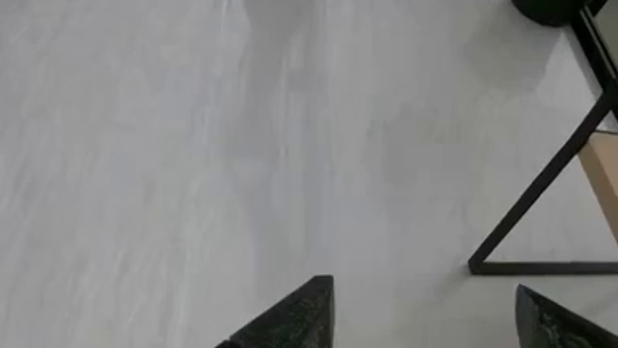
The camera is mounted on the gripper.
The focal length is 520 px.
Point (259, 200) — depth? 37.4 centimeters.
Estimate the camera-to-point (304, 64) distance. 47.3 centimeters.
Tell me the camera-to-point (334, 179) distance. 40.0 centimeters.
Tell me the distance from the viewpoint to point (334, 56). 49.0 centimeters.
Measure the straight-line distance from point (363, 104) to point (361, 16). 12.8 centimeters.
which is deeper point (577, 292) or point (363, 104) Point (363, 104).
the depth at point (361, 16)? 53.8 centimeters.
